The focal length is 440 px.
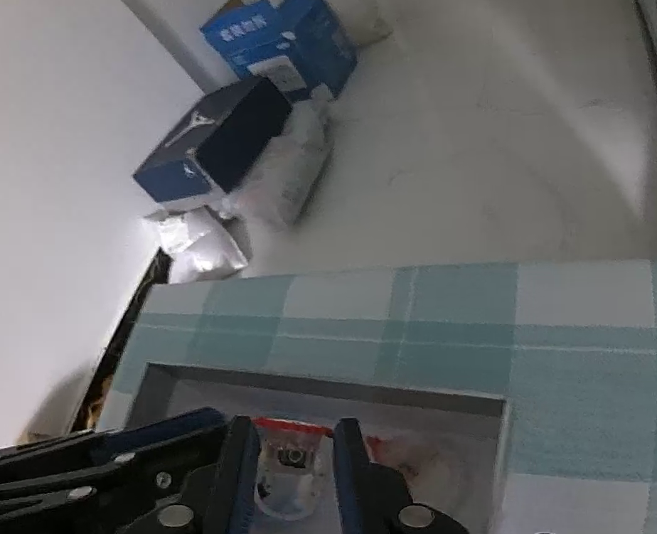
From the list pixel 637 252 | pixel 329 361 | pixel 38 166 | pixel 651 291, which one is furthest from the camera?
pixel 38 166

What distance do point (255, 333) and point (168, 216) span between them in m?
0.849

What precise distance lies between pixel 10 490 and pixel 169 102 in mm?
1171

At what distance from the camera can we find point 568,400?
16.8 cm

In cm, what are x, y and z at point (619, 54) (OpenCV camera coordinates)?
(76.3, -57.6, 86.2)

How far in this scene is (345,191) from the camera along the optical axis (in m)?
0.985

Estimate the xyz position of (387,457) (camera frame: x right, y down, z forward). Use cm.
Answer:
(2.7, 8.2, 17.6)

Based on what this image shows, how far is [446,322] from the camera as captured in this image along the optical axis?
0.718ft

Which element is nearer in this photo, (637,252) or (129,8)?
(637,252)

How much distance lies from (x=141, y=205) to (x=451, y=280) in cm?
97.7

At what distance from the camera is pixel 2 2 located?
649mm

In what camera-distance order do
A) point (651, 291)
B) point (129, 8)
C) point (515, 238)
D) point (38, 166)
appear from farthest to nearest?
point (129, 8), point (38, 166), point (515, 238), point (651, 291)

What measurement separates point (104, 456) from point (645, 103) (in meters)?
1.098

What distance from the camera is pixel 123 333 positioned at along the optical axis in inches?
38.28

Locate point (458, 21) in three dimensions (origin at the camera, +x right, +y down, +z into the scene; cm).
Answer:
(44.0, -82.1, 125.0)

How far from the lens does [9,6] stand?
66.8 cm

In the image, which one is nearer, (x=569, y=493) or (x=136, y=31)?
(x=569, y=493)

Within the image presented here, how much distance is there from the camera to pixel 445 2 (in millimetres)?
1371

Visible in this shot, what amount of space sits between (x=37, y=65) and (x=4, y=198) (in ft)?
1.055

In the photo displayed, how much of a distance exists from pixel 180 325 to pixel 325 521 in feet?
0.611

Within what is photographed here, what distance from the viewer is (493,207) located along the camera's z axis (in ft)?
2.575

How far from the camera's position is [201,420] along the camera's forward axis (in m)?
0.161

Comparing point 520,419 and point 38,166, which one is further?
point 38,166
